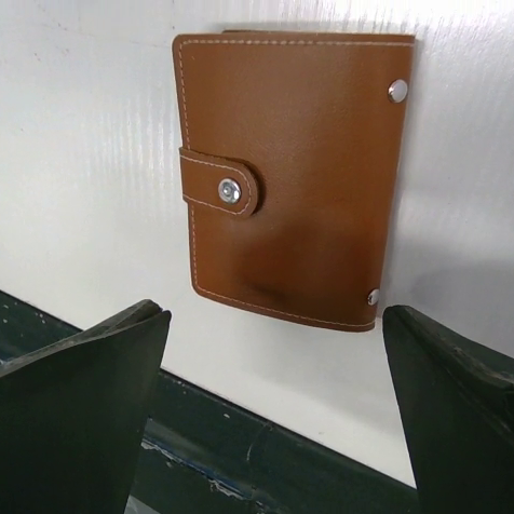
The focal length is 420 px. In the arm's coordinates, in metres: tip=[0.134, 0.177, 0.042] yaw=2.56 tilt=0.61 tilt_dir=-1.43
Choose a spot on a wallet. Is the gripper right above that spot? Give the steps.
Wallet: pixel (292, 116)
Spot straight below the gripper: (299, 287)
Offset right in the picture ≈ -0.005 m
Offset up in the picture ≈ 0.064 m
Picture right, in the arm's axes = (cos(yaw), sin(yaw)) = (cos(2.56), sin(2.56)) = (-0.836, 0.549)
Picture up, in the arm's axes = (-sin(yaw), cos(yaw)) = (-0.549, -0.836)
Move = offset right * picture right + offset up * picture up = -0.005 * (-0.836, 0.549) + 0.064 * (-0.549, -0.836) = (-0.031, -0.056) m
Goal = tip + move = (0.134, 0.177) + (-0.031, -0.056) = (0.103, 0.121) m
Length of the move = sqrt((-0.031)^2 + (-0.056)^2) = 0.064 m
Lined up (within 0.02 m)? 0.064 >= 0.02, so no
